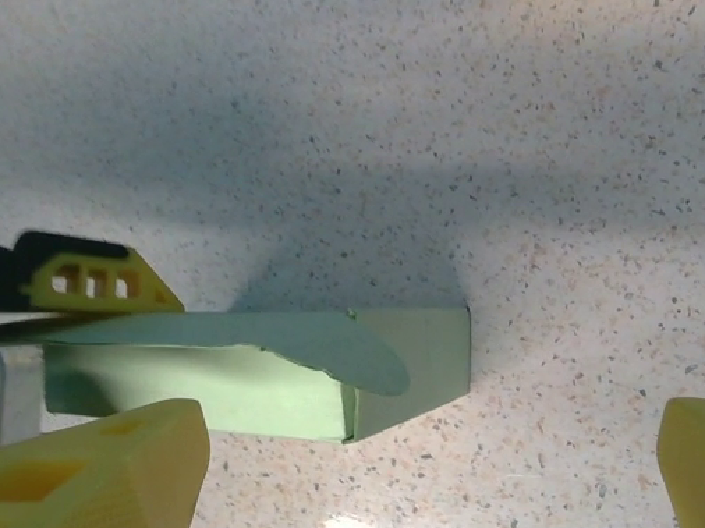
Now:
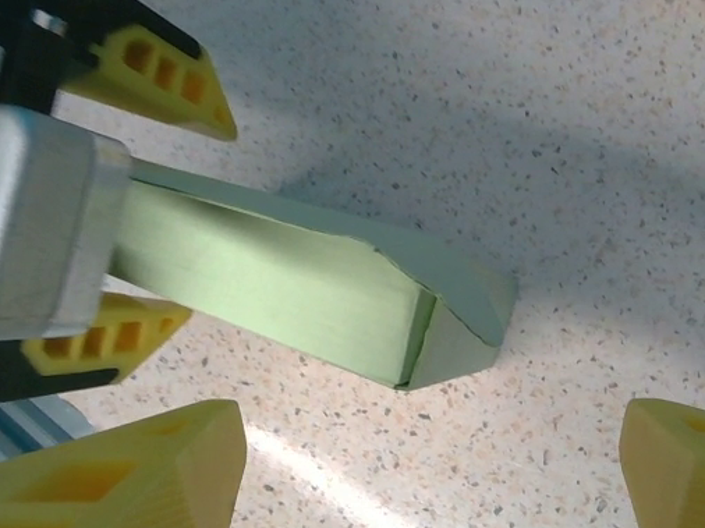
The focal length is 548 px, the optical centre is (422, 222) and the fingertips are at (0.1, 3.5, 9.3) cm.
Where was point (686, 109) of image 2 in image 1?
[567, 107]
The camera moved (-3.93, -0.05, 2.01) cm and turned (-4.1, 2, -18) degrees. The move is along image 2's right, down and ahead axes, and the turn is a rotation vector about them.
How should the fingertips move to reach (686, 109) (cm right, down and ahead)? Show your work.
In image 1: (567, 107)
Lens distortion: small
Corrected for the turn = (567, 107) rotated by (4.1, -2, 18) degrees = (584, 115)
Disparity in x = 584 - 686 = -102 px
Pixels from centre = 584 - 422 = 162 px
Depth = (focal length * move right - pixels from centre * move ahead) / disparity = (548 * (-3.93) - 162 * 2.01) / (-102) = (-2153.64 - 325.62) / (-102) = -2479.26 / (-102) = 24.3 cm
Right of the camera = (x - centre x) * depth / focal length = (686 - 422) * 24.3 / 548 = 11.7 cm
Down from the camera = (y - centre y) * depth / focal length = (109 - 222) * 24.3 / 548 = -5.0 cm
Offset = (right, down, depth) - fingertips = (11.7, -5.0, 24.3) - (0.1, 3.5, 9.3) = (11.6, -8.5, 15.0) cm
Would closing now pinch that exact spot? no
